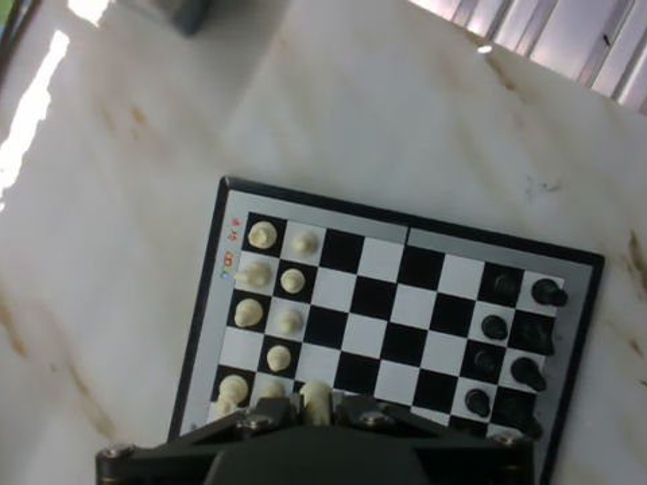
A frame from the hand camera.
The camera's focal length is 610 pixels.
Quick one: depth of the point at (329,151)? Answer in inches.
Approx. 13.9 inches

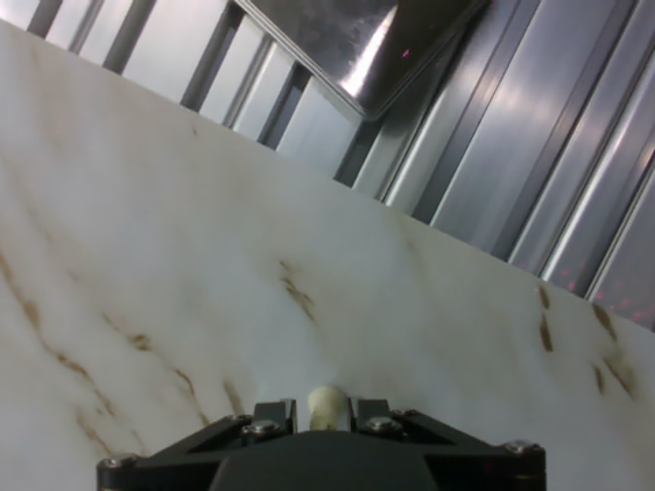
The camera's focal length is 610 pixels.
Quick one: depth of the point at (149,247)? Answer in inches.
Approx. 11.5 inches

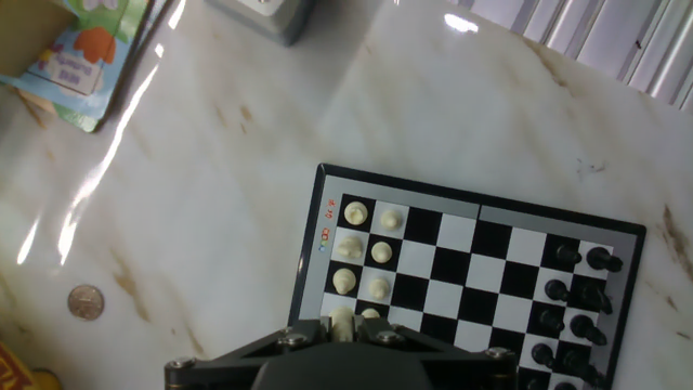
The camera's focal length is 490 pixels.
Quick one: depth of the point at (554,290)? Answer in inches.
Approx. 12.5 inches

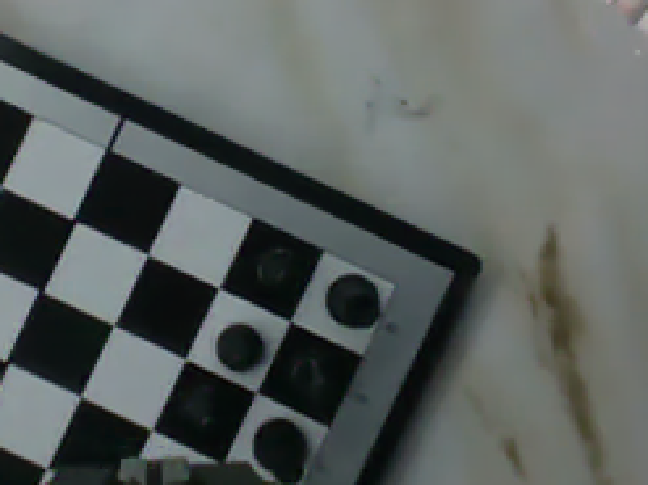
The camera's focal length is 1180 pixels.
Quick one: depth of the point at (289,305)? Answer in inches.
Approx. 13.3 inches

